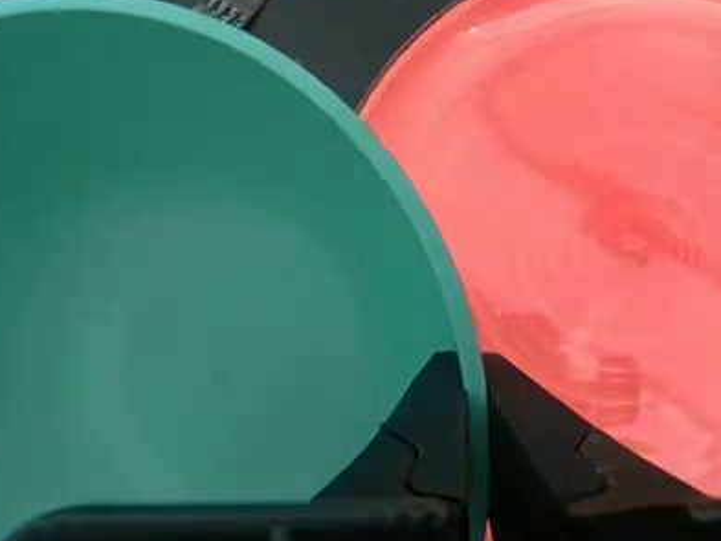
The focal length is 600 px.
For point (186, 329) and point (415, 415), which is farther from the camera?
Options: point (415, 415) | point (186, 329)
point (186, 329)
I want to know how far point (217, 376) is from the camera.
Options: 288 mm | 149 mm
149 mm
How much farther from the viewer is point (681, 290) than point (321, 391)?
Options: 89 mm | 168 mm
89 mm
Depth reading at point (46, 255)?
Options: 150 mm | 70 mm | 33 mm
150 mm
For this image, determine the depth of point (204, 140).
Options: 75 mm | 43 mm | 24 mm | 130 mm
130 mm
